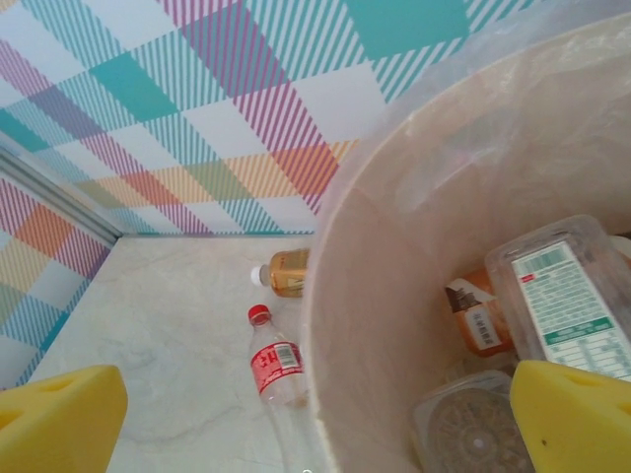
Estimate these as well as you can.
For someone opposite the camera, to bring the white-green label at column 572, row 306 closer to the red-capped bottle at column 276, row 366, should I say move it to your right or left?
right
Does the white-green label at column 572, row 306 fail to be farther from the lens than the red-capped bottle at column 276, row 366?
yes
